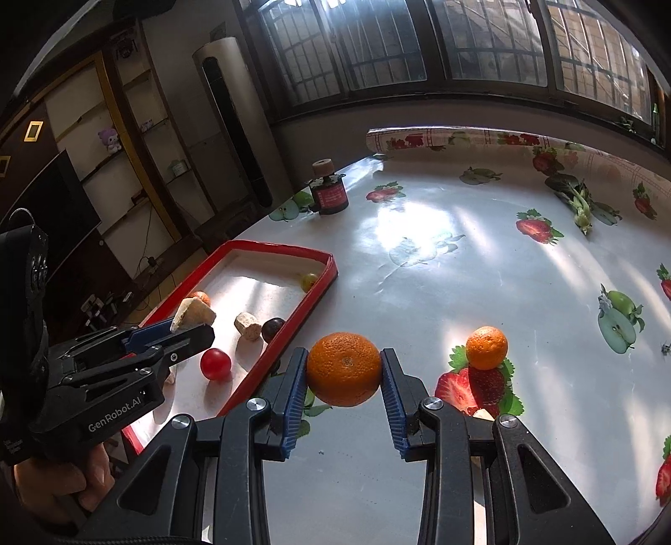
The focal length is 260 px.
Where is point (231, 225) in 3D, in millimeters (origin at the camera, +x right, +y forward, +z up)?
(-665, 1420, 379)

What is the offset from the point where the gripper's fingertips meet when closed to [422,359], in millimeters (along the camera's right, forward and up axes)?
(67, 75, -23)

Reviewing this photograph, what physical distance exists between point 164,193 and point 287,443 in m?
2.138

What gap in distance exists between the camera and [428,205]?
0.377 m

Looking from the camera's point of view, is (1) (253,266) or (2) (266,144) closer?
(1) (253,266)

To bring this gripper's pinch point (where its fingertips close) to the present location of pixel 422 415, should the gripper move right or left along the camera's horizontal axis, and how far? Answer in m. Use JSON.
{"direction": "right", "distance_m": 0.024}

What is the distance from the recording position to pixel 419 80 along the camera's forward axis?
104.2 centimetres

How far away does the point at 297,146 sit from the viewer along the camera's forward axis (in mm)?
1827

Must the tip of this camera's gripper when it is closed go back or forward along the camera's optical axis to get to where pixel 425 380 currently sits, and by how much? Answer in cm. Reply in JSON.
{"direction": "forward", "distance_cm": 6.1}

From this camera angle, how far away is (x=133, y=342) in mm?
136

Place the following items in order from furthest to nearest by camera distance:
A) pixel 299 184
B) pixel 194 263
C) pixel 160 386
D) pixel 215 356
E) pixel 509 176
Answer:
pixel 299 184 > pixel 194 263 > pixel 509 176 > pixel 215 356 > pixel 160 386

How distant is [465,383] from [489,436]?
0.131m

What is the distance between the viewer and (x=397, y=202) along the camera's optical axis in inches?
16.08

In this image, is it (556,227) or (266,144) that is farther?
(266,144)

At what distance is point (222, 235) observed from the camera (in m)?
1.661

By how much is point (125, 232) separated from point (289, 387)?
220.1cm

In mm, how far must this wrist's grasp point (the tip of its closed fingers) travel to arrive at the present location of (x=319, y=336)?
124

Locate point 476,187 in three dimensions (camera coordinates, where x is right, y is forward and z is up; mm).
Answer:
(237, 388, 180)

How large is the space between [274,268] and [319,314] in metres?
0.112

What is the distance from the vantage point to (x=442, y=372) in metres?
0.191

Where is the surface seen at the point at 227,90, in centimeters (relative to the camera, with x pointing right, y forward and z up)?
(-80.5, 127.5, 139.0)

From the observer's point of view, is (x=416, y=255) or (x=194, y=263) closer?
(x=416, y=255)

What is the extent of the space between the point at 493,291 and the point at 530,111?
1.149m

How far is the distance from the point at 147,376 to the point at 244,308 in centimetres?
21.1

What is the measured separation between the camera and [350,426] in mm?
179

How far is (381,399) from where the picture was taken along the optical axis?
189 millimetres

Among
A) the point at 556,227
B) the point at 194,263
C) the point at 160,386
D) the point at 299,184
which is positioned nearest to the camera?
the point at 160,386
